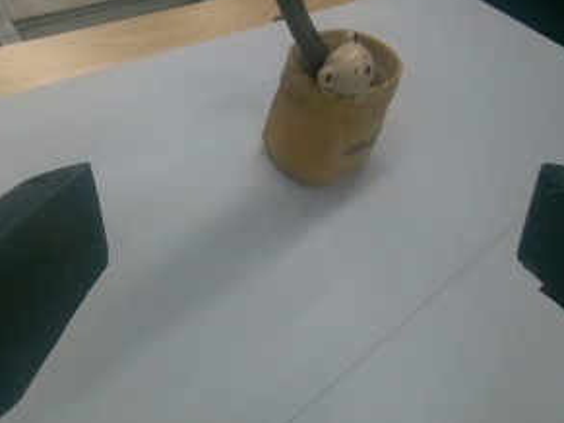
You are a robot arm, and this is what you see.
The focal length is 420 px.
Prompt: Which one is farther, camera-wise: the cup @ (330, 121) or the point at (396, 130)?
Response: point at (396, 130)

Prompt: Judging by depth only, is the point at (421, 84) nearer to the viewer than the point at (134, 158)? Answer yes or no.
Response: No

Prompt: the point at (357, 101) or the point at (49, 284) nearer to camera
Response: point at (49, 284)

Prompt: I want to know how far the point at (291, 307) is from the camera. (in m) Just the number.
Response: 0.239

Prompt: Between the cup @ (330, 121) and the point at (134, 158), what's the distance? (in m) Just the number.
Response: 0.138

